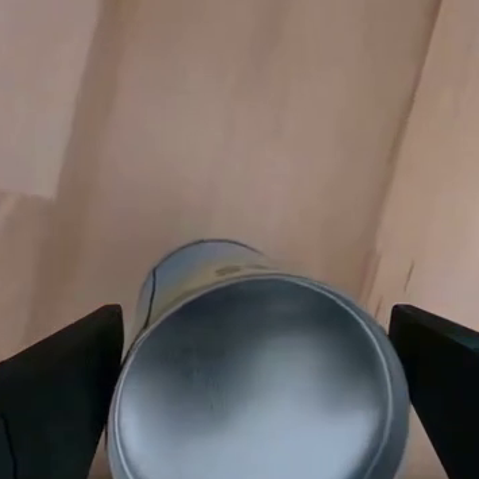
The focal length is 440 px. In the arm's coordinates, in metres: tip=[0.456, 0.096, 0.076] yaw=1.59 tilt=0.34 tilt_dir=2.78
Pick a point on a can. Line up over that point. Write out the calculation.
Can: at (259, 400)
Where the gripper would land: (264, 320)
Gap right in the picture ≈ -0.003 m
Gap up in the picture ≈ -0.017 m
Picture right, in the arm's axes = (cos(yaw), sin(yaw)) = (cos(1.59), sin(1.59)) = (-0.019, 1.000)
Picture up, in the arm's axes = (-sin(yaw), cos(yaw)) = (-1.000, -0.019)
Move = gap right · picture right + gap up · picture up = -0.003 · (-0.019, 1.000) + (-0.017) · (-1.000, -0.019) = (0.017, -0.003) m
Target = tip + move = (0.456, 0.096) + (0.017, -0.003) = (0.473, 0.093) m
Length of the move = √(0.017² + (-0.003)²) = 0.017 m
Lined up to begin with (within 0.02 m)? 0.017 < 0.02, so yes
